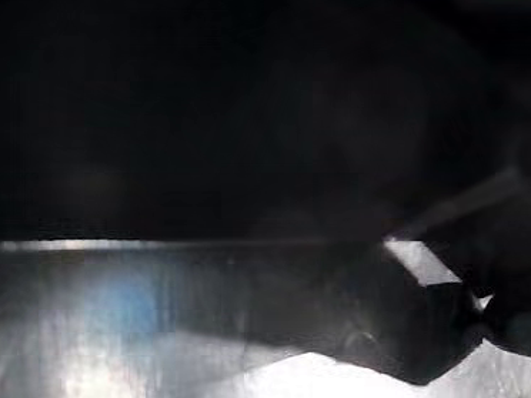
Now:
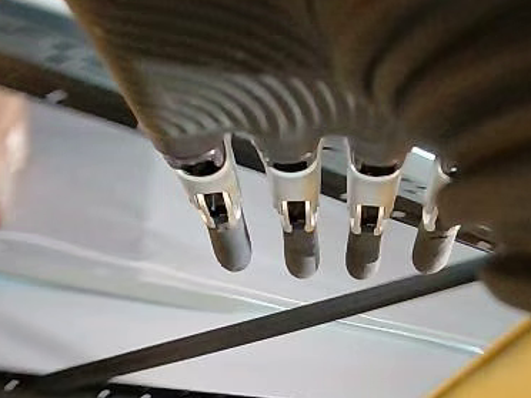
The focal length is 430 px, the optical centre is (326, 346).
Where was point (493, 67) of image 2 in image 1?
on the gripper
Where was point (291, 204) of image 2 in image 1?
moved
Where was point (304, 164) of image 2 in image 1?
moved
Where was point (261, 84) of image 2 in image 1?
moved
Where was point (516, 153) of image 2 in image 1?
on the gripper
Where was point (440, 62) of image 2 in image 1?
on the gripper
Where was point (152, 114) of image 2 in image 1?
moved
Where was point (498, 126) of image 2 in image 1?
on the gripper
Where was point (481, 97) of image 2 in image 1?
on the gripper
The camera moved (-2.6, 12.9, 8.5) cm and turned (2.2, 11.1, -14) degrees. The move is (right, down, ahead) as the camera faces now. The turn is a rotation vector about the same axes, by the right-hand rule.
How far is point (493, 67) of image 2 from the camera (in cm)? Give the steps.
Same point in image 1: it moves with the camera, so can't triangulate
Estimated depth ≈ 5.2 cm
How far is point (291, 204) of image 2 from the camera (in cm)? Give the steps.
Same point in image 1: it moved, so can't triangulate
Estimated depth ≈ 14.9 cm
